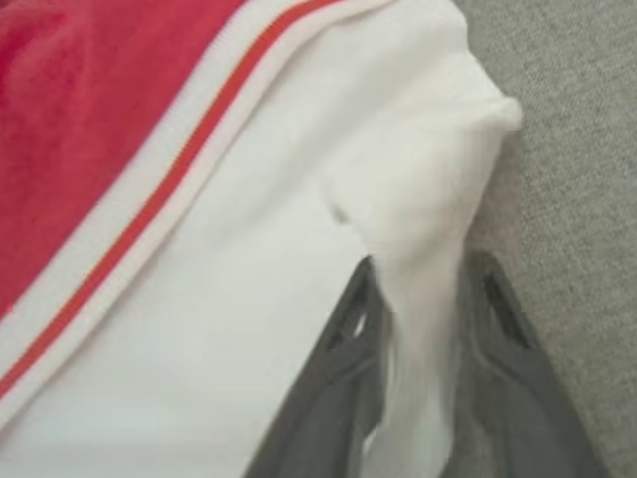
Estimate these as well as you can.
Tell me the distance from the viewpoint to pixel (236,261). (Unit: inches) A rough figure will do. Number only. 5
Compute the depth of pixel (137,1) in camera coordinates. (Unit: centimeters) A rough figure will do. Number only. 14
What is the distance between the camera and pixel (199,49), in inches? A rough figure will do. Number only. 5
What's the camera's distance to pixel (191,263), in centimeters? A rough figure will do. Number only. 13
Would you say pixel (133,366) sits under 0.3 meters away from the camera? Yes
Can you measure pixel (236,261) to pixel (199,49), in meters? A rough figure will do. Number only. 0.05
